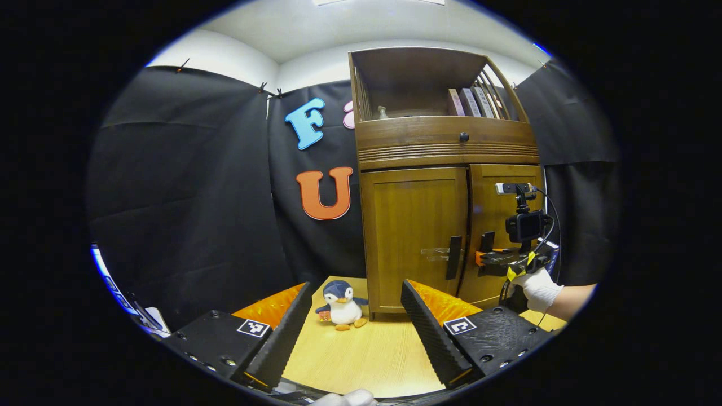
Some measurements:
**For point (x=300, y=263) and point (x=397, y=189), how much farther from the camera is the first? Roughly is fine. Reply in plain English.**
Point (x=300, y=263) is more remote from the camera than point (x=397, y=189) by 57 cm.

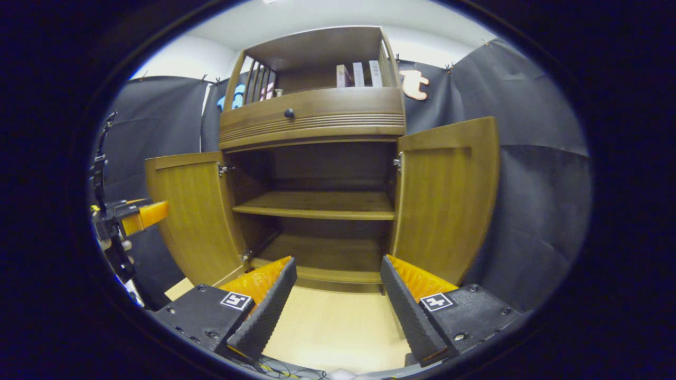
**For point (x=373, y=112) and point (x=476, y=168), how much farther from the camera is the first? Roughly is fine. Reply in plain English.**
Point (x=373, y=112) is more remote from the camera than point (x=476, y=168) by 24 cm.

